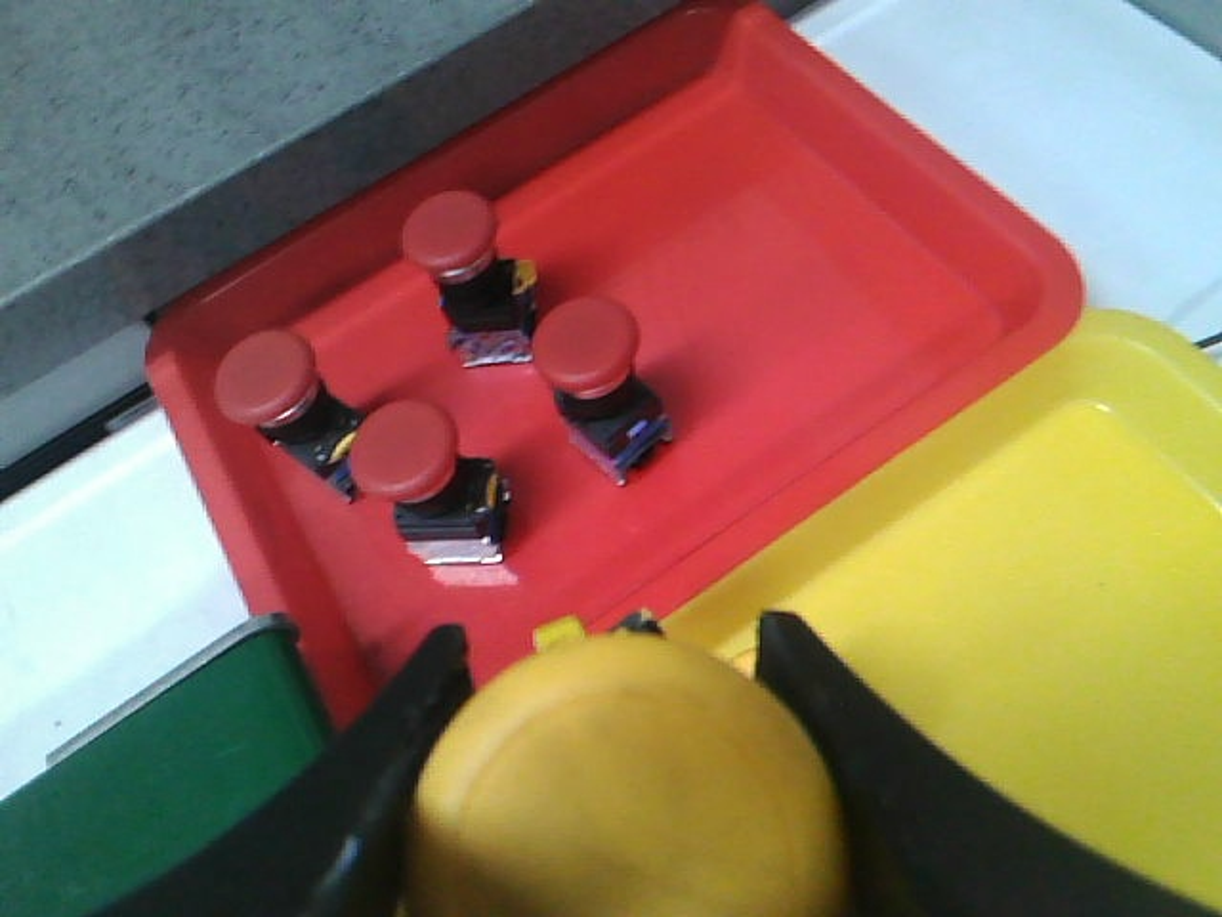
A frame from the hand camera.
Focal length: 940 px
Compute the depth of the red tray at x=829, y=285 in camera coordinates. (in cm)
40.5 centimeters
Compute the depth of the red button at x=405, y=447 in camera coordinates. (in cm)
31.4 centimeters
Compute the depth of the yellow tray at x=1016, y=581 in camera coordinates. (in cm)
33.3 centimeters
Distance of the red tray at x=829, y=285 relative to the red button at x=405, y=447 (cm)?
19.9 centimeters
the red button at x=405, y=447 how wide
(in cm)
3.6 centimeters
